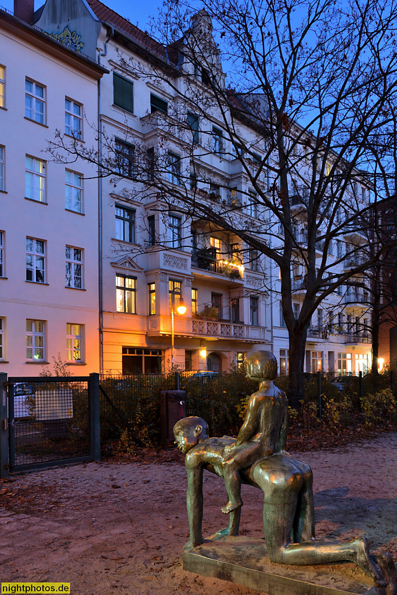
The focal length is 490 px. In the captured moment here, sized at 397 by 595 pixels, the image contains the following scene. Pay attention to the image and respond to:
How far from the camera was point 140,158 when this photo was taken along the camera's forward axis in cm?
1328

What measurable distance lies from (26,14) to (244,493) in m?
32.7

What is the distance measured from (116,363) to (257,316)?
14251 millimetres

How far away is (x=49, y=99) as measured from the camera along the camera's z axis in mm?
23375

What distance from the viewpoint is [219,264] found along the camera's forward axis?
108 ft

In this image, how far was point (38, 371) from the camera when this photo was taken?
21453 mm

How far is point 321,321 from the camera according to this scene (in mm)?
44812

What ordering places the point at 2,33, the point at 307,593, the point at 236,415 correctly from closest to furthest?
1. the point at 307,593
2. the point at 236,415
3. the point at 2,33

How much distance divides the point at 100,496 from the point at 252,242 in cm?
855

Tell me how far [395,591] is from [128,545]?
2850 millimetres

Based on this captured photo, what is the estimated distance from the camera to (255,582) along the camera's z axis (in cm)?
356

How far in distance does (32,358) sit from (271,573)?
65.2 feet

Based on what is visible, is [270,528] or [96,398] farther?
[96,398]

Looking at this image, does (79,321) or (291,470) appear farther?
(79,321)

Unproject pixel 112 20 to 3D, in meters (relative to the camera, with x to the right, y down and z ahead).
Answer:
(-5.19, -16.70, 29.67)

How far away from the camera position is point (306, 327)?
13945 mm

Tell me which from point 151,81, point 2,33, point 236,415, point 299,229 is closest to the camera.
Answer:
point 236,415

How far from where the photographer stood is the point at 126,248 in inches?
1035

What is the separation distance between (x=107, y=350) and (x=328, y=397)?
1280cm

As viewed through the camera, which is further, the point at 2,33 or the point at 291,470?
the point at 2,33

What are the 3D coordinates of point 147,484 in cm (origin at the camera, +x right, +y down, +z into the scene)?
(-83, 301, 792)

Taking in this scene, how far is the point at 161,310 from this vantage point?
1045 inches

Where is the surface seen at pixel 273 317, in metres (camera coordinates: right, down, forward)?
(5.66, 1.51, 37.06)
